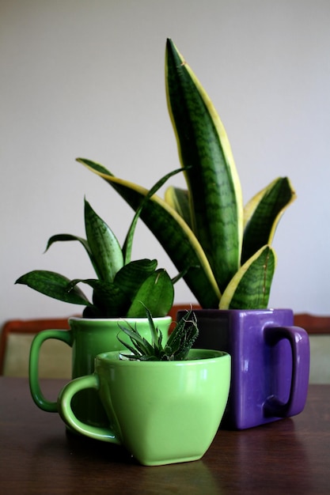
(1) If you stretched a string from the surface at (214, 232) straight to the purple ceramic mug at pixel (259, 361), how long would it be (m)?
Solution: 0.121 m
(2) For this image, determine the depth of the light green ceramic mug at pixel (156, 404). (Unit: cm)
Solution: 54.6 cm
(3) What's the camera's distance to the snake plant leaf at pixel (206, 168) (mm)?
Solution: 707 mm
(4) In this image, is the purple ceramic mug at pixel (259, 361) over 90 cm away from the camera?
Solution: no
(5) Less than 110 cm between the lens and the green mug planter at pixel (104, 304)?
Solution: yes
